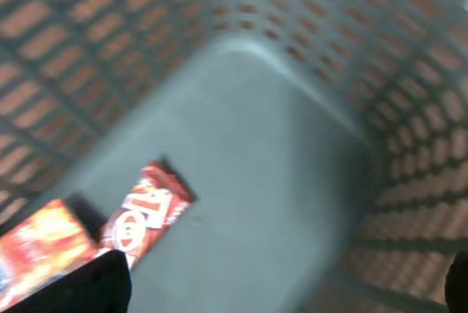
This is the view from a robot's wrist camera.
Give the straight-line distance between the orange snack pack @ (x=46, y=246) and the tool tip. I need it in cm.
Answer: 23.1cm
fingertips—the grey basket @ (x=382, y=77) distance? I need it in cm.
Answer: 25.0cm
